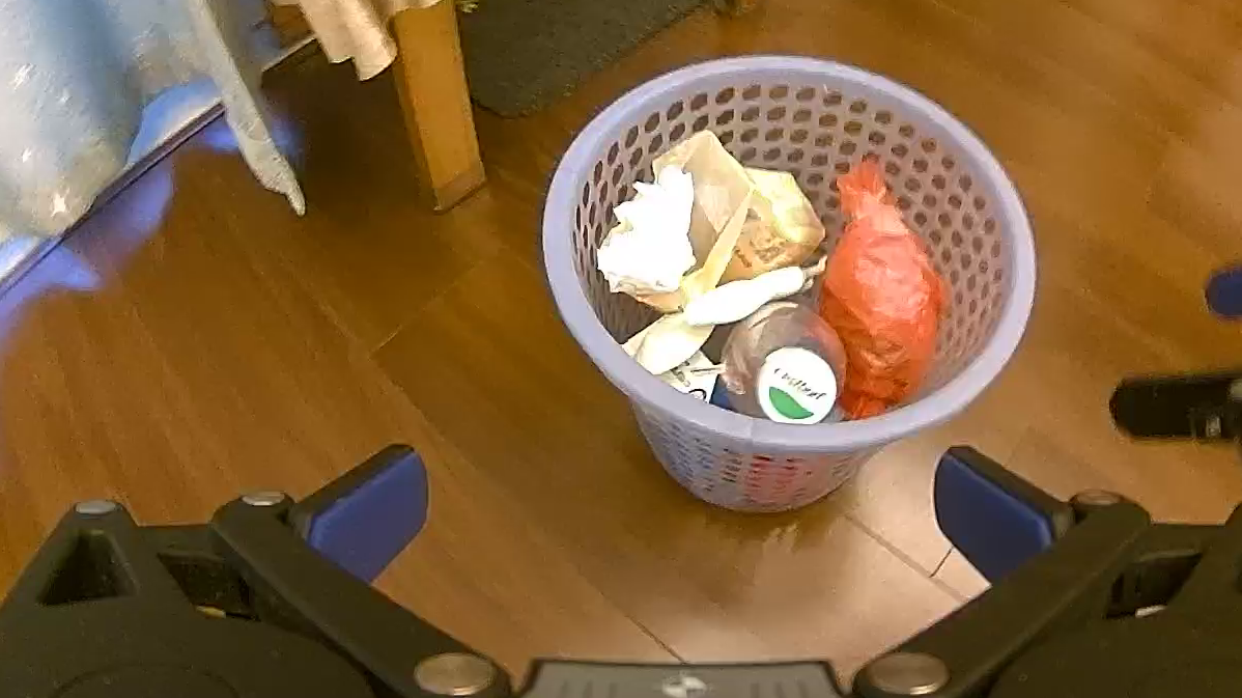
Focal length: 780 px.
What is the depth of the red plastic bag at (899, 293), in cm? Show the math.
Actual size ≈ 6.9 cm
Endpoints: (823, 282), (945, 300)
Size in the image = √((945 - 823)² + (300 - 282)²) = 123 px
Distance = focal length × actual size / size in the image = 780 × 6.9 / 123 = 43.8 cm
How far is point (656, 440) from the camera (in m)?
0.431
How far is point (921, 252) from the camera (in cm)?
40.9
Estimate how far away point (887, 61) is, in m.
0.763
